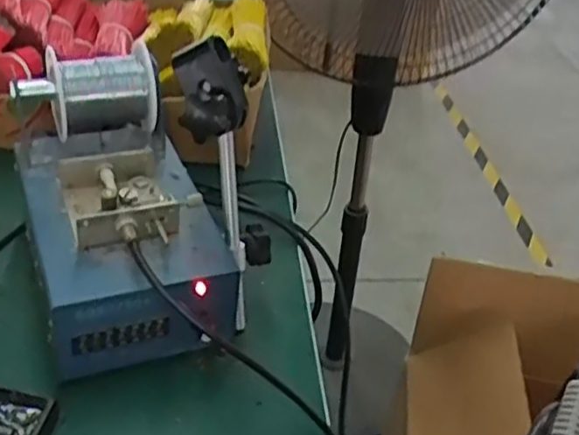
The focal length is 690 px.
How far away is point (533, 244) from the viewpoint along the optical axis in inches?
72.13

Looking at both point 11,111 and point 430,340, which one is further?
point 430,340

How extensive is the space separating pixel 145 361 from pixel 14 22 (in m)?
0.339

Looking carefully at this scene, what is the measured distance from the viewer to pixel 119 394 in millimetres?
412

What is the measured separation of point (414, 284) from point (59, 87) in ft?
4.638

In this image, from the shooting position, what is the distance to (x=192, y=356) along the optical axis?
450 mm

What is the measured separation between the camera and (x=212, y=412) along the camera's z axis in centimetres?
41.9

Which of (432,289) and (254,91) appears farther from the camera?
(432,289)

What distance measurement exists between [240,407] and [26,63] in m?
0.346

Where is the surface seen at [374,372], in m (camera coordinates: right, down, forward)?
(0.183, 0.332, 1.485)

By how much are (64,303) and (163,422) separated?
0.093 meters

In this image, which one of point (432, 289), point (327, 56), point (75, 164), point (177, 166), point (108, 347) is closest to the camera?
point (108, 347)

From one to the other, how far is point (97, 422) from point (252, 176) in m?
0.299

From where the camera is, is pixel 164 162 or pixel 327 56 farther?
pixel 327 56

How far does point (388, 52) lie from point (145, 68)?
529mm

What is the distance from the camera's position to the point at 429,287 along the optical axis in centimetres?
108.9

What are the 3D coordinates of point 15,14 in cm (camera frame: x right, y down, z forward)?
(-24.0, -17.7, 60.1)

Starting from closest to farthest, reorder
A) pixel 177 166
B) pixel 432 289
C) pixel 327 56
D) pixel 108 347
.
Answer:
pixel 108 347, pixel 177 166, pixel 327 56, pixel 432 289

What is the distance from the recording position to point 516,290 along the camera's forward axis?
1.030 metres

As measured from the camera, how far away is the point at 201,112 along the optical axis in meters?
0.425

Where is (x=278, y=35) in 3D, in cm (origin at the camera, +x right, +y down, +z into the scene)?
(-1.4, -23.2, 88.3)

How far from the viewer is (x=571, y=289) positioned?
3.333 ft

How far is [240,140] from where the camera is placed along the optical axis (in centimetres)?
62.4
